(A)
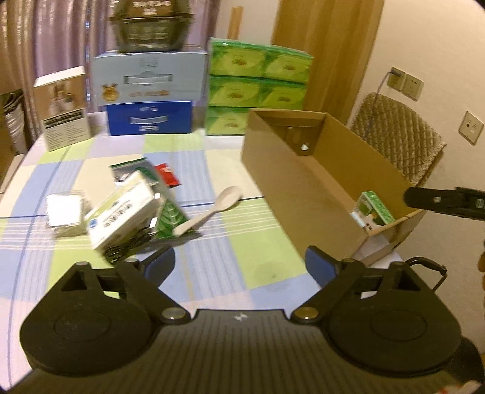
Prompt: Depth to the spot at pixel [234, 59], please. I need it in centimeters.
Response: 46.4 cm.

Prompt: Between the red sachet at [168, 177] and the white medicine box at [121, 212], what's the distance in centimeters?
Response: 14.4 cm.

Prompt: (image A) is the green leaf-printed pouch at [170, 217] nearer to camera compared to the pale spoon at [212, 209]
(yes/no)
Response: Yes.

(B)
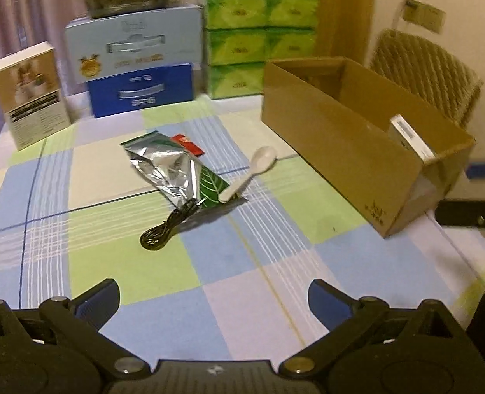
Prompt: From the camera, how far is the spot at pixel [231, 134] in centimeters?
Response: 53.1 cm.

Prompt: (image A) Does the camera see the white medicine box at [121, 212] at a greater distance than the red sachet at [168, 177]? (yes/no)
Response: No.

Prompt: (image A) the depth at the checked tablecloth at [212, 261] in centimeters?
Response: 31.6 cm.

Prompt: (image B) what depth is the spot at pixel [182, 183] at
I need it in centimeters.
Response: 38.4 cm.

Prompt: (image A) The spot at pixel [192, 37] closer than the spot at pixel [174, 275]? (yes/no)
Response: No.

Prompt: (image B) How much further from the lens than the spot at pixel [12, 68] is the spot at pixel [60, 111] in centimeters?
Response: 13.2 cm.

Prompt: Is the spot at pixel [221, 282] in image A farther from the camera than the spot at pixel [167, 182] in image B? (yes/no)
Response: No.

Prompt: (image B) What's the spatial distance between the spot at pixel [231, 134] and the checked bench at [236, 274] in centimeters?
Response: 29.4 cm.

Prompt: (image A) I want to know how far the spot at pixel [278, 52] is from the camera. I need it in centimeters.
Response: 47.2 cm.

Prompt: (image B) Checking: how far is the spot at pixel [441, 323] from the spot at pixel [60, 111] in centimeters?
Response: 65.0 cm.

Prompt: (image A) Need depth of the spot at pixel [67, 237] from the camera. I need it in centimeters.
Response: 28.6 cm.

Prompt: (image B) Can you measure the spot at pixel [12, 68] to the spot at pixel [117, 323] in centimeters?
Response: 48.1 cm.

